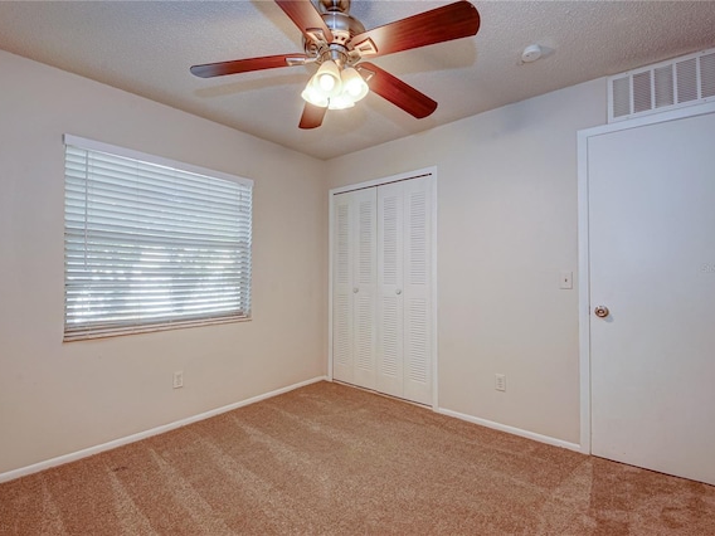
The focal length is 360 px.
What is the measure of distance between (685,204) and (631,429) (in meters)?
1.38

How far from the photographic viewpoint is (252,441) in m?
2.51

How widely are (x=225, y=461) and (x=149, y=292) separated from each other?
1307 millimetres

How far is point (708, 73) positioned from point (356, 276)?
9.23 feet

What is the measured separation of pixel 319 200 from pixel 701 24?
3016mm

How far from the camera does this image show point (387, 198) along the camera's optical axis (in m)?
3.49

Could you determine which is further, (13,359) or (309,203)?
(309,203)

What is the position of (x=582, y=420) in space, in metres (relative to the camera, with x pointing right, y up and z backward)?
(1.47, -1.00, -2.43)

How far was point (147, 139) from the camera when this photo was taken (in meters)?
2.59

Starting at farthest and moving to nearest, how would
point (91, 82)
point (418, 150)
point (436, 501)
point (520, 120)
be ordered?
point (418, 150), point (520, 120), point (91, 82), point (436, 501)

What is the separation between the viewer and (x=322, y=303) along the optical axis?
13.0 feet

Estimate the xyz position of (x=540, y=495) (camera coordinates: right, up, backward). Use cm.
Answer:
(97, -121, -196)

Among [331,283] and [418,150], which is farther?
[331,283]

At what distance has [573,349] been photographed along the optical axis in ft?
8.12

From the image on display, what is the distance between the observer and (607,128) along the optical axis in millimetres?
2371

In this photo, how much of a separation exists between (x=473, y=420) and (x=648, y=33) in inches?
106

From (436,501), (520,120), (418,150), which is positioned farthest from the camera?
(418,150)

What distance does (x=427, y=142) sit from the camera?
10.5 feet

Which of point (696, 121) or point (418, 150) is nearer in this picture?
point (696, 121)

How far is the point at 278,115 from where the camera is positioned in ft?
9.31

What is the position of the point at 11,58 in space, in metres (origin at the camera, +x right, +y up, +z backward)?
(-2.01, 1.22, -2.02)

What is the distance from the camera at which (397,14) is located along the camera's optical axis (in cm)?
177

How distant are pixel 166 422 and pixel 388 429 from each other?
1672mm
